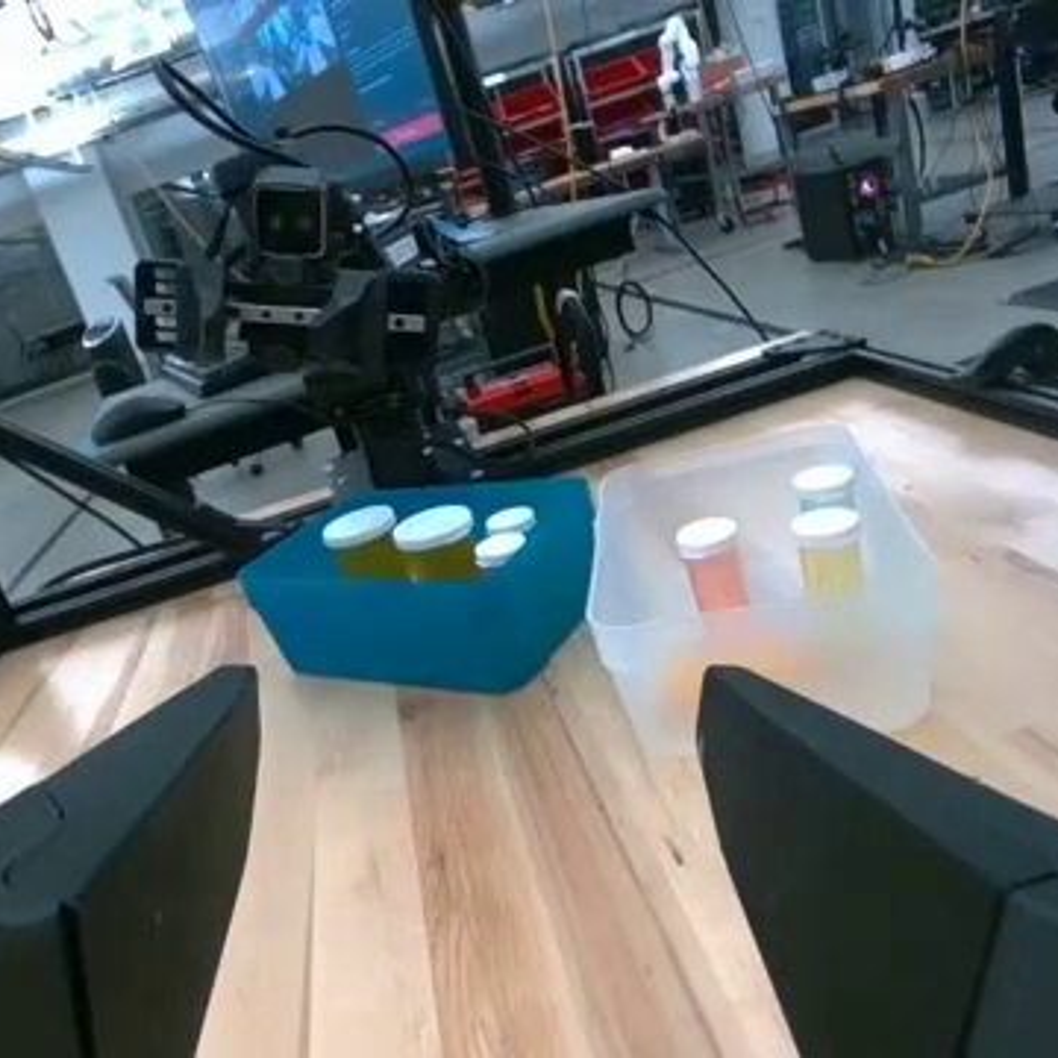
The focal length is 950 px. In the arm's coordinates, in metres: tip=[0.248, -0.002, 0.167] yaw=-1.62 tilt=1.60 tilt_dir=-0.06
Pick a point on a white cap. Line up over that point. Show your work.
White cap: at (436, 527)
Spot straight below the gripper: below the picture
Error right in the picture ≈ -0.020 m
Error up in the picture ≈ 0.422 m
Picture right, in the arm's axes = (cos(yaw), sin(yaw)) = (cos(-1.62), sin(-1.62)) = (-0.049, -0.999)
Picture up, in the arm's axes = (-sin(yaw), cos(yaw)) = (0.999, -0.049)
Move = error right · picture right + error up · picture up = -0.020 · (-0.049, -0.999) + 0.422 · (0.999, -0.049) = (0.423, -0.001) m
Goal = tip + move = (0.248, -0.002) + (0.423, -0.001) = (0.671, -0.003) m
Length of the move = √(0.423² + (-0.001)²) = 0.423 m
Lined up to begin with (within 0.02 m)? 0.423 ≥ 0.02, so no
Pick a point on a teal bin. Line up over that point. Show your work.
Teal bin: at (448, 636)
Spot straight below the gripper: below the picture
Error right in the picture ≈ -0.028 m
Error up in the picture ≈ 0.347 m
Picture right, in the arm's axes = (cos(yaw), sin(yaw)) = (cos(-1.62), sin(-1.62)) = (-0.049, -0.999)
Picture up, in the arm's axes = (-sin(yaw), cos(yaw)) = (0.999, -0.049)
Move = error right · picture right + error up · picture up = -0.028 · (-0.049, -0.999) + 0.347 · (0.999, -0.049) = (0.348, 0.011) m
Goal = tip + move = (0.248, -0.002) + (0.348, 0.011) = (0.596, 0.009) m
Length of the move = √(0.348² + 0.011²) = 0.348 m
Lined up to begin with (within 0.02 m)? 0.348 ≥ 0.02, so no
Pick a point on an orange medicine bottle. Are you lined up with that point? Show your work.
Orange medicine bottle: at (709, 539)
Spot straight below the gripper: below the picture
Error right in the picture ≈ 0.102 m
Error up in the picture ≈ 0.311 m
Picture right, in the arm's axes = (cos(yaw), sin(yaw)) = (cos(-1.62), sin(-1.62)) = (-0.049, -0.999)
Picture up, in the arm's axes = (-sin(yaw), cos(yaw)) = (0.999, -0.049)
Move = error right · picture right + error up · picture up = 0.102 · (-0.049, -0.999) + 0.311 · (0.999, -0.049) = (0.306, -0.117) m
Goal = tip + move = (0.248, -0.002) + (0.306, -0.117) = (0.554, -0.119) m
Length of the move = √(0.306² + (-0.117)²) = 0.328 m
Lined up (within 0.02 m)? 0.328 ≥ 0.02, so no
